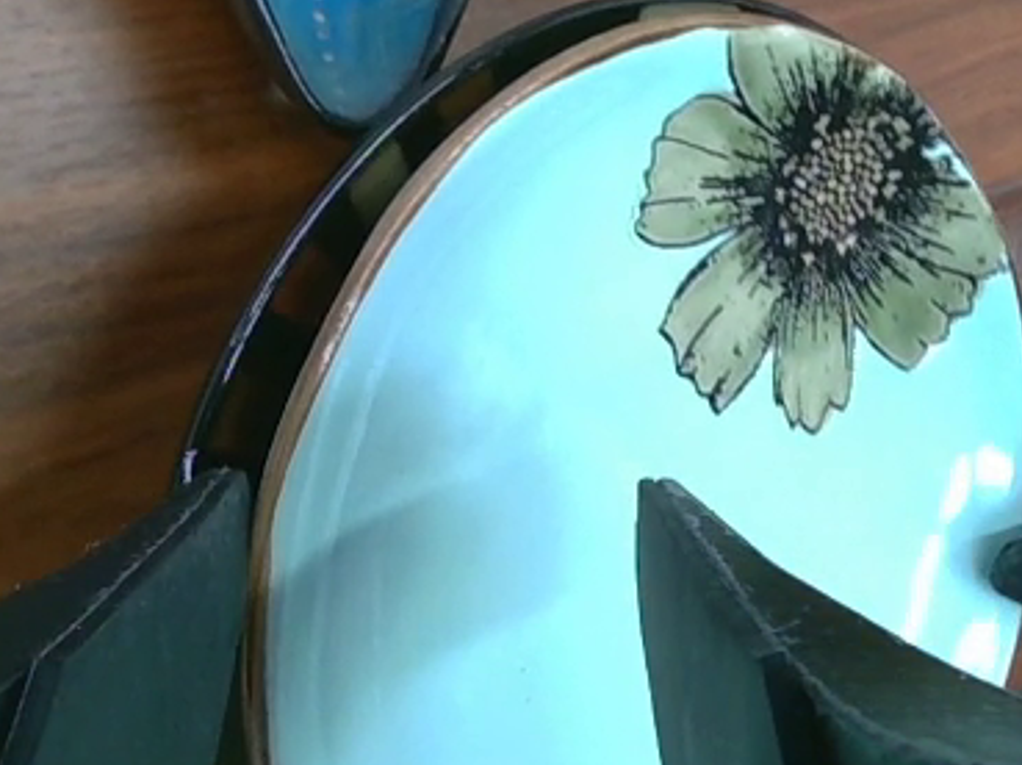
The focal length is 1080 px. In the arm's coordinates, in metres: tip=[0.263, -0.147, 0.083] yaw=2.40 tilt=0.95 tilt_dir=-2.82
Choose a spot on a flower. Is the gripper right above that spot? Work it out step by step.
Flower: pixel (846, 209)
Going straight down, the gripper lands at: (382, 479)
Error right in the picture ≈ 0.107 m
Error up in the picture ≈ 0.044 m
Picture right, in the arm's axes = (cos(yaw), sin(yaw)) = (cos(2.40), sin(2.40)) = (-0.737, 0.675)
Picture up, in the arm's axes = (-sin(yaw), cos(yaw)) = (-0.675, -0.737)
Move = error right × picture right + error up × picture up = 0.107 × (-0.737, 0.675) + 0.044 × (-0.675, -0.737) = (-0.109, 0.040) m
Target = tip + move = (0.263, -0.147) + (-0.109, 0.040) = (0.154, -0.107) m
Distance to move = √((-0.109)² + 0.040²) = 0.116 m
Lined up (within 0.02 m)? 0.116 ≥ 0.02, so no
